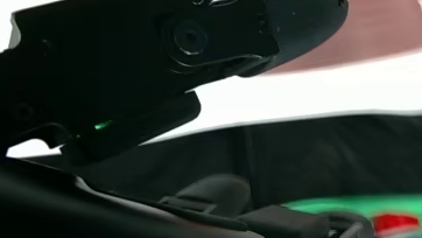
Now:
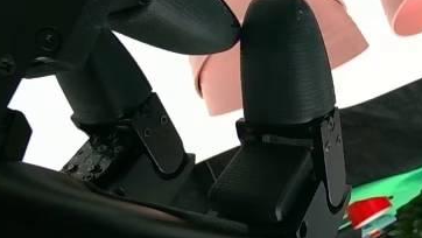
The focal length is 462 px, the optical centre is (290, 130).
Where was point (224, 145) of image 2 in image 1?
[261, 114]
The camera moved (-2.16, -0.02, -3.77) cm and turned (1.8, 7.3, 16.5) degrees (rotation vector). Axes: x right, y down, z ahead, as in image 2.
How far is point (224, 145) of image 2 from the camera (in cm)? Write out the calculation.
In image 1: (261, 114)
Lens distortion: small
Without the rotation = (261, 114) rotated by (-1.8, -7.3, -16.5) degrees = (201, 146)
Parallax in x = 201 - 224 = -23 px
Pixels from centre = 201 - 290 = -89 px
Depth = (focal length × move right - pixels from centre × move ahead) / parallax = (462 × (-2.16) - (-89) × (-3.77)) / (-23) = (-997.92 - 335.53) / (-23) = -1333.45 / (-23) = 58.0 cm
